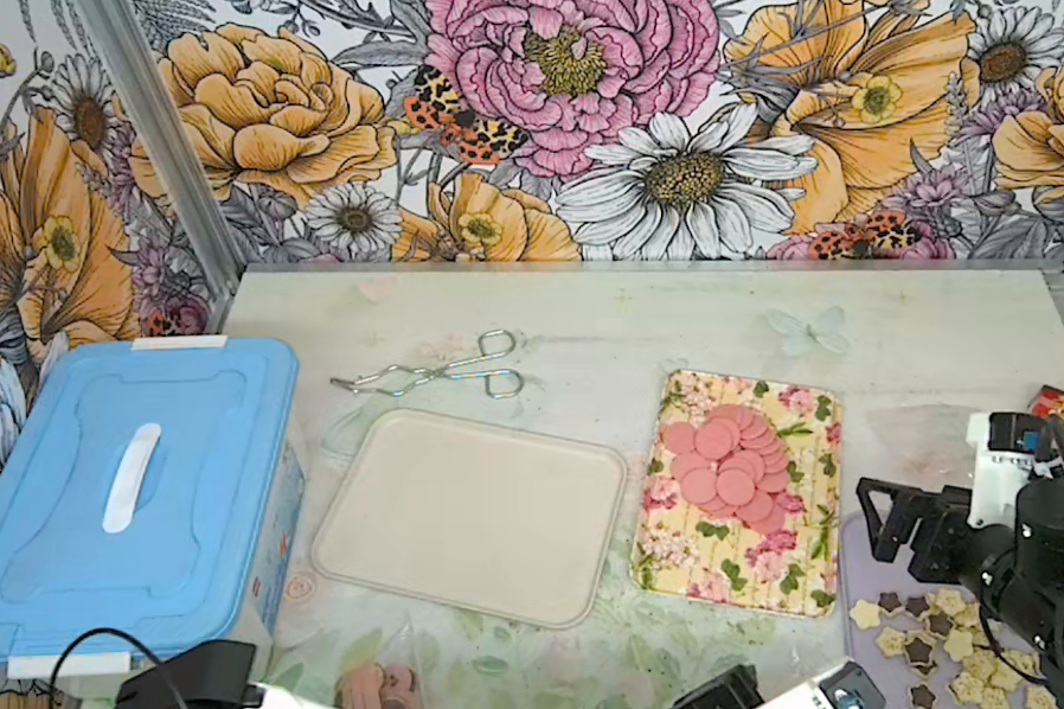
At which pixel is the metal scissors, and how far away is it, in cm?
(493, 347), 115.6 cm
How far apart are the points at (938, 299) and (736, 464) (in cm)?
40.8
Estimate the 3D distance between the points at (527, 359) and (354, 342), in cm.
22.8
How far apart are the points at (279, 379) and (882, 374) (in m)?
0.712
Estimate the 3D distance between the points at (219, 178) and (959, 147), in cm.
94.7
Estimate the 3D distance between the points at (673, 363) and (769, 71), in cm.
36.9
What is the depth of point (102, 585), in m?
0.751
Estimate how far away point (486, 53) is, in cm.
103.8
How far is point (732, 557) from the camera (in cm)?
95.6
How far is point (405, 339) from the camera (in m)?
1.161
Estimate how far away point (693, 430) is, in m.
1.058
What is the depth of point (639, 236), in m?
1.257
